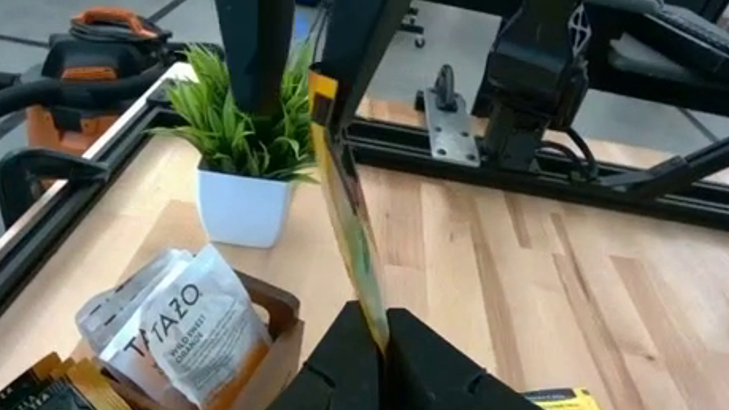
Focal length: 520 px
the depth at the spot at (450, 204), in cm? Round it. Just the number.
50

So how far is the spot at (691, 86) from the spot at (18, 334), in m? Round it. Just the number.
0.89

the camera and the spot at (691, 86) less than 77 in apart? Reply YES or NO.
YES

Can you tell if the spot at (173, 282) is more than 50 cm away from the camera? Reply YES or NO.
NO

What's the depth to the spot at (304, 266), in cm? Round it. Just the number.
39

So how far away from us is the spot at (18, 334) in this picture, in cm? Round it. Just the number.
29

